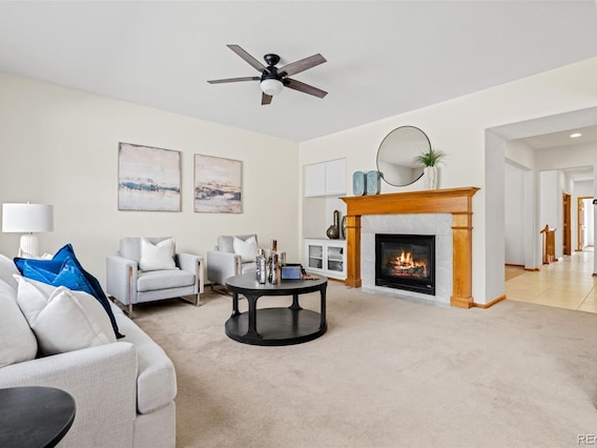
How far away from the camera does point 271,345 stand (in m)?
2.72

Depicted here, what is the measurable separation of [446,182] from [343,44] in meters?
2.31

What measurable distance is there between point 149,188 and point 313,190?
2854 millimetres

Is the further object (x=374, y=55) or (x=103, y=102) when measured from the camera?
(x=103, y=102)

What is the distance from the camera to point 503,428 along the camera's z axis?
1.63 m

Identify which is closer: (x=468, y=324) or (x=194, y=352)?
(x=194, y=352)

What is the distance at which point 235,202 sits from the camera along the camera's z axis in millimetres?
5517

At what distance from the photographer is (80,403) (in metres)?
1.16

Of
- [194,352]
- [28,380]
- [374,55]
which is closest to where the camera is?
[28,380]

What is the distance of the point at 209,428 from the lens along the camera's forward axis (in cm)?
167

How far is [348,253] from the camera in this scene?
17.4ft

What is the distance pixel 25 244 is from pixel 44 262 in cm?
187

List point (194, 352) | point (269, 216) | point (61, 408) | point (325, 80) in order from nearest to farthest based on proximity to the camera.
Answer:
point (61, 408) → point (194, 352) → point (325, 80) → point (269, 216)

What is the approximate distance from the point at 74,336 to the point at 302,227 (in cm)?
515

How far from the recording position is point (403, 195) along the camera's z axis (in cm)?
453

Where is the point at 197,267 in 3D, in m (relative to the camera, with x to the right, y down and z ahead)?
(-1.24, 0.54, 4.11)

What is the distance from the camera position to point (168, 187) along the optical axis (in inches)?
188

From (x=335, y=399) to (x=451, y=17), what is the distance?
285cm

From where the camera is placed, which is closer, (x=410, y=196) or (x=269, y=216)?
(x=410, y=196)

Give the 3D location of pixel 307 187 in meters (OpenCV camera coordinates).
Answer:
(0.18, -0.70, 6.38)

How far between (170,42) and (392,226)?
3.49m

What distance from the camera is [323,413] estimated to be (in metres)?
1.78

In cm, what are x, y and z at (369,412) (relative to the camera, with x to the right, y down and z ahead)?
(39, 102, 178)
